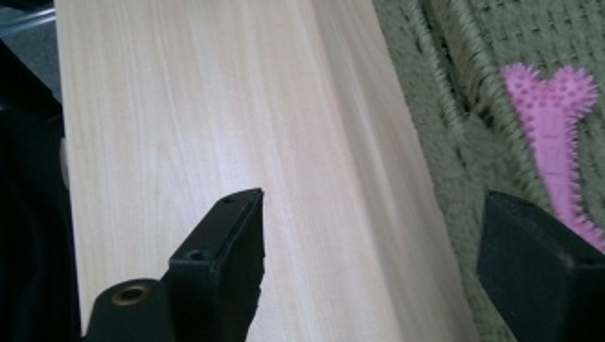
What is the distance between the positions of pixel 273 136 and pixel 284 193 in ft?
0.133

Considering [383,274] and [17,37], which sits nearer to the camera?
[383,274]

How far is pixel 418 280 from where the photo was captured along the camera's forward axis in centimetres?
22.3

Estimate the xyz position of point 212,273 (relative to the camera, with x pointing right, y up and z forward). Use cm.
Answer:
(-1.6, -1.8, 7.0)

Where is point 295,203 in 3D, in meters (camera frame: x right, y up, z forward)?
(-0.004, -0.020, 0.253)

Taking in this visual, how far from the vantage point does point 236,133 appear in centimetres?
27.7

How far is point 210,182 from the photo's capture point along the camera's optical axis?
0.883 ft

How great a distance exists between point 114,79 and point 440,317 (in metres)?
0.280

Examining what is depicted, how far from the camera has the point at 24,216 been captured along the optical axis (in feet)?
1.173

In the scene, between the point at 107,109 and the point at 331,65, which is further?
the point at 107,109

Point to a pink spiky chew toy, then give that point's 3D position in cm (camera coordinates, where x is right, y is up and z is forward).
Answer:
(554,148), at (13.1, 1.2, 19.8)

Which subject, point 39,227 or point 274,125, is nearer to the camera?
point 274,125

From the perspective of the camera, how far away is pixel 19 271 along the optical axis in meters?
0.329

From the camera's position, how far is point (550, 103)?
205mm

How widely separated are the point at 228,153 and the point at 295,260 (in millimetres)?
85

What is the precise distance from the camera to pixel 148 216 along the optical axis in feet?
0.889

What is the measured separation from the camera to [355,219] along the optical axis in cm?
24.1

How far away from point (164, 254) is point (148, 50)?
156 mm
